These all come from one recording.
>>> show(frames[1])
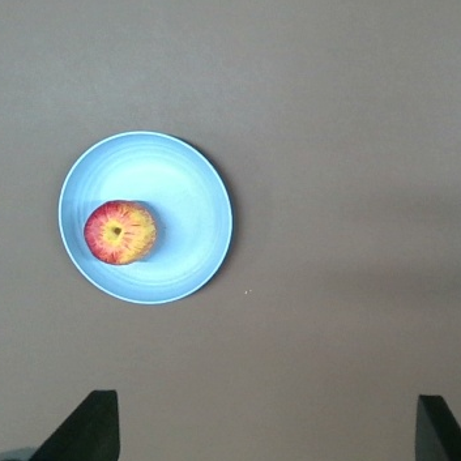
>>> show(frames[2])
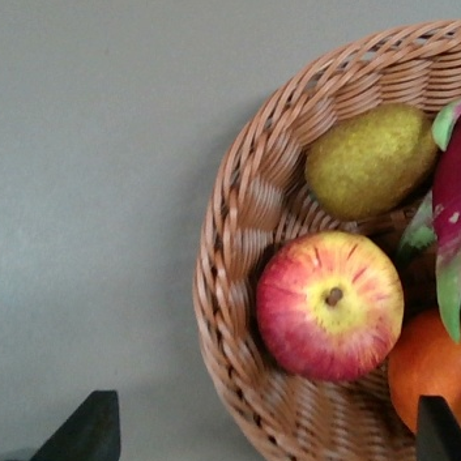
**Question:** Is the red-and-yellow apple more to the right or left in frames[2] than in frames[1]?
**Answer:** right

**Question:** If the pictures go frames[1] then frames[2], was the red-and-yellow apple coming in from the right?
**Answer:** no

